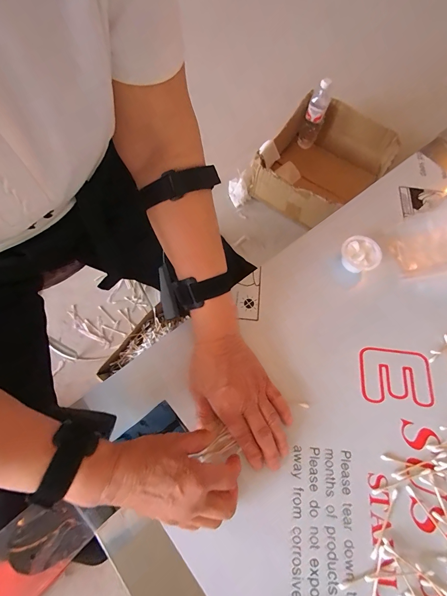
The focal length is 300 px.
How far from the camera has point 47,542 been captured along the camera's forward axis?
299 millimetres

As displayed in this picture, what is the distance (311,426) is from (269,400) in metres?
0.066

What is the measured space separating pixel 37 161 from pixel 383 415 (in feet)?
1.432

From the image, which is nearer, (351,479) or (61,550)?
(61,550)

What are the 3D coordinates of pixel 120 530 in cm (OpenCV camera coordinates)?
(-10.8, 24.3, 31.8)

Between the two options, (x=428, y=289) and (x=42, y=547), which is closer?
(x=42, y=547)

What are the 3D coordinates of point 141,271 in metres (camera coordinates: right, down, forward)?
(-0.128, -0.041, 0.474)

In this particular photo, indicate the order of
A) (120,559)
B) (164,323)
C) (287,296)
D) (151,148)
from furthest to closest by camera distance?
1. (164,323)
2. (287,296)
3. (120,559)
4. (151,148)

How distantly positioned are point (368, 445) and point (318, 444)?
59 millimetres

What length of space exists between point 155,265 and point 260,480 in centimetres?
32.4

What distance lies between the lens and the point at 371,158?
107.5 cm

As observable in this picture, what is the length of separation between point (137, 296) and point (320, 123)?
85.6cm

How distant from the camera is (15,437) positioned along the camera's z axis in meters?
0.241

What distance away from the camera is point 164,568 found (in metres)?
0.319

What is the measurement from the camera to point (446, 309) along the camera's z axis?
0.424m

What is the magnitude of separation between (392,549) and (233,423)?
207 millimetres

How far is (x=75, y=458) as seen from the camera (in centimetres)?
28.6

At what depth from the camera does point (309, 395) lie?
37.8 cm

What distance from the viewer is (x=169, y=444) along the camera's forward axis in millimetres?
292

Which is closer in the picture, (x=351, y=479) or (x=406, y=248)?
(x=351, y=479)

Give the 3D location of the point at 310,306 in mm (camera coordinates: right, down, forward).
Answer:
(121, 11, 421)

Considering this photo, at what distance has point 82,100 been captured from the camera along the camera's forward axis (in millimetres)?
203

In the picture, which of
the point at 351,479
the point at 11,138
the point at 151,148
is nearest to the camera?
the point at 11,138
